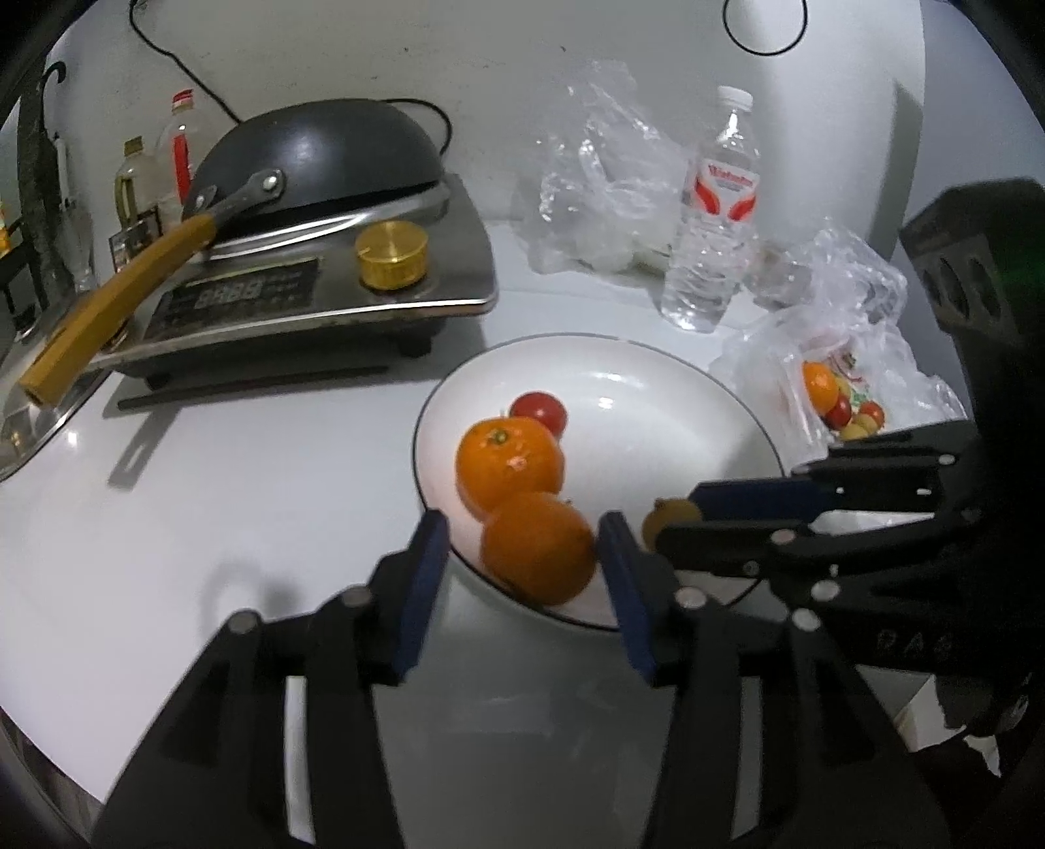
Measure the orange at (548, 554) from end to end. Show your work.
Actual size ≈ 3.7 cm
Opposite edges: (495, 511), (586, 585)
Size in the image = √((586 − 495)² + (585 − 511)²) = 117 px
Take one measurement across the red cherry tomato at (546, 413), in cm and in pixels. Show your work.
Actual size ≈ 2.7 cm
Opposite edges: (517, 399), (566, 423)
Size in the image = √((566 − 517)² + (423 − 399)²) = 55 px
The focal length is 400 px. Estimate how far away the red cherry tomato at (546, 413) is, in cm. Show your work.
Distance = focal length × actual size ÷ size in the image = 400 × 2.7 ÷ 55 = 19.6 cm
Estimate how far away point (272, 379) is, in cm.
23.9
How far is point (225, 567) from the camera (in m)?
0.140
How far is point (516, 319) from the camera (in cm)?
31.9
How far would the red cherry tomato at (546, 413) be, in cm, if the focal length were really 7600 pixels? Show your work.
Distance = focal length × actual size ÷ size in the image = 7600 × 2.7 ÷ 55 = 373.1 cm
